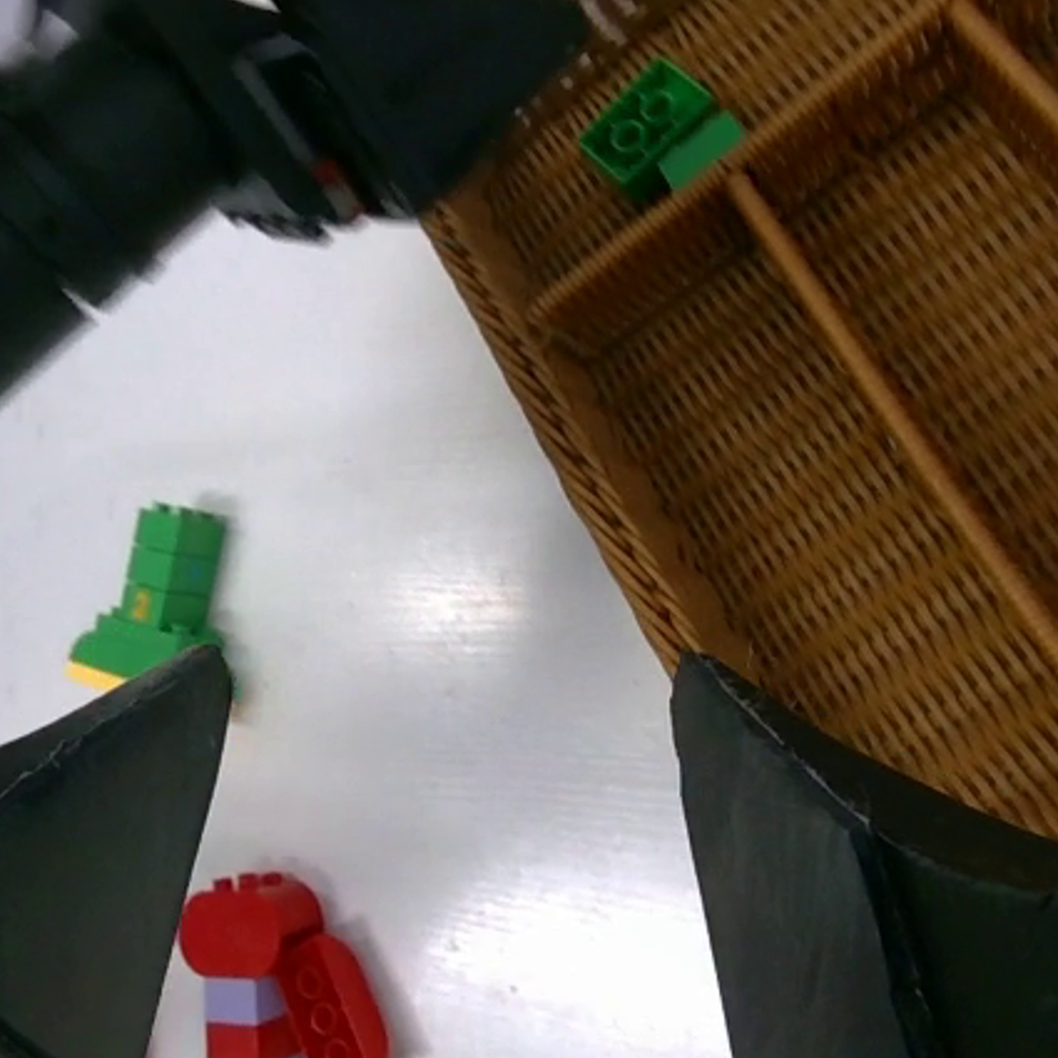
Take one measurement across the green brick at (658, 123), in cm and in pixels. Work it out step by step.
True size ≈ 4.8 cm
Endpoints: (609, 178), (696, 82)
Size in pixels = sqrt((696 - 609)^2 + (178 - 82)^2) = 130 px
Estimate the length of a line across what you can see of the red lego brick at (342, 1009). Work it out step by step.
True size ≈ 3.8 cm
Endpoints: (295, 1029), (374, 996)
Size in pixels = sqrt((374 - 295)^2 + (1029 - 996)^2) = 86 px
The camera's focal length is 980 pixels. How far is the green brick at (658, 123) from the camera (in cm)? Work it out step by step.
Distance = focal length * true size / size in pixels = 980 * 4.8 / 130 = 36.2 cm
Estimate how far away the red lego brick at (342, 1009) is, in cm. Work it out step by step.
Distance = focal length * true size / size in pixels = 980 * 3.8 / 86 = 43.3 cm
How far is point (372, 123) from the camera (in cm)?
23.1
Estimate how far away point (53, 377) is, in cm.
60.8
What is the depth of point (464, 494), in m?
0.447
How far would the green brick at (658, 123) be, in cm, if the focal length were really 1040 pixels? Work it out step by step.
Distance = focal length * true size / size in pixels = 1040 * 4.8 / 130 = 38.4 cm
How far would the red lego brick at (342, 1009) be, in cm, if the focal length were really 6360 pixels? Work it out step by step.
Distance = focal length * true size / size in pixels = 6360 * 3.8 / 86 = 281.0 cm
